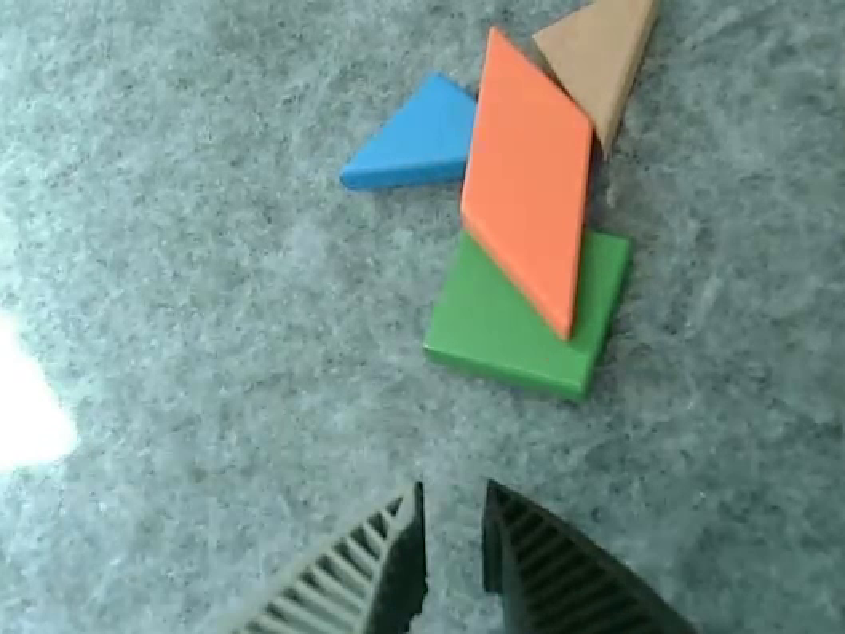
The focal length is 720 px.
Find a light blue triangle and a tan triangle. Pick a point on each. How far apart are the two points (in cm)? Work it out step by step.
Light blue triangle: pixel (411, 141), depth ≈ 15.2 cm
Tan triangle: pixel (603, 48), depth ≈ 15.1 cm
Offset in the image plane ≈ 4.4 cm
Depth offset = 15.2 - 15.1 = 0.1 cm
Total distance = √(offset in the image plane² + depth offset²) = √(4.4² + 0.1²) = 4.4 cm
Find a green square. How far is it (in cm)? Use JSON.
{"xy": [499, 344], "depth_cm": 13.9}
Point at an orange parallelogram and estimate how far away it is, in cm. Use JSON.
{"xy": [527, 176], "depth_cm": 14.5}
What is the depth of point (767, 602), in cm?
13.0
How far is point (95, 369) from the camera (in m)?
0.155
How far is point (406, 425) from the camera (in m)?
0.143
